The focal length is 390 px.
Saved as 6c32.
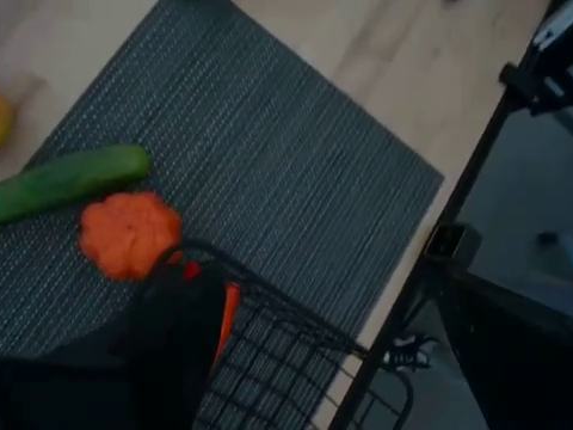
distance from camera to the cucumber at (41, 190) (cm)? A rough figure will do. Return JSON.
{"result_cm": 31}
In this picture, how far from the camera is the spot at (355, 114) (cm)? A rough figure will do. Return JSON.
{"result_cm": 43}
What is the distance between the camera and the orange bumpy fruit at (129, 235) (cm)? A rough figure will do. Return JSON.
{"result_cm": 30}
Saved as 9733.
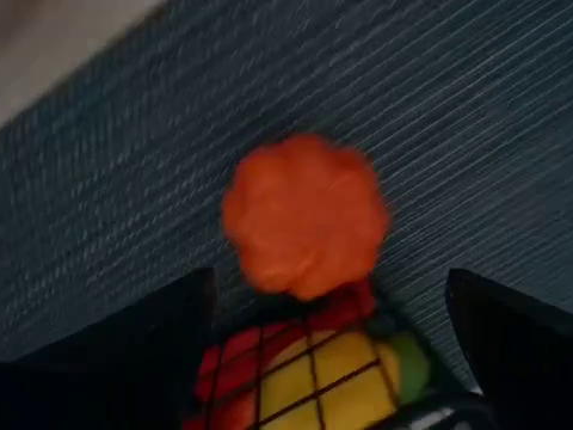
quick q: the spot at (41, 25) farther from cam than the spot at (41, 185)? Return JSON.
{"result": false}
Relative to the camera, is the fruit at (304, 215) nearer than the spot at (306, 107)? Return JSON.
{"result": true}
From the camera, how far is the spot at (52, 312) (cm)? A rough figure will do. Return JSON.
{"result_cm": 23}
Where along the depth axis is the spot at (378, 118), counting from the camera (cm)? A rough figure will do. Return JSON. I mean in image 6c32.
{"result_cm": 44}
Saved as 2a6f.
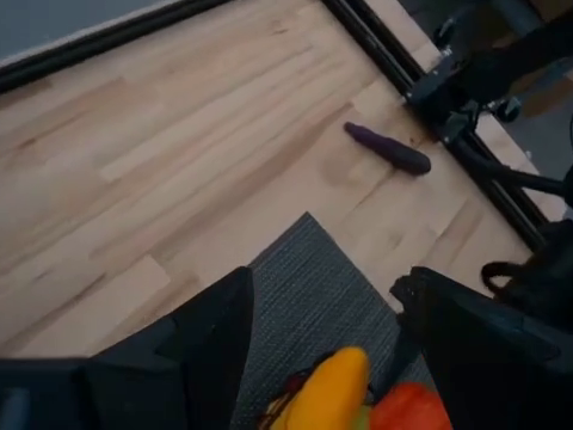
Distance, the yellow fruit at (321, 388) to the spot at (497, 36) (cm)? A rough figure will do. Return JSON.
{"result_cm": 246}
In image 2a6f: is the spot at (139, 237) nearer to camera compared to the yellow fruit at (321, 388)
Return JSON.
{"result": false}
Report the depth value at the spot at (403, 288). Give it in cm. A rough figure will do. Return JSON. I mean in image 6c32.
{"result_cm": 44}
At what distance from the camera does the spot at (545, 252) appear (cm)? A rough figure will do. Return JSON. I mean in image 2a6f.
{"result_cm": 30}
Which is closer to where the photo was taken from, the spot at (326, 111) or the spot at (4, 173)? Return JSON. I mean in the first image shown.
{"result": "spot at (4, 173)"}
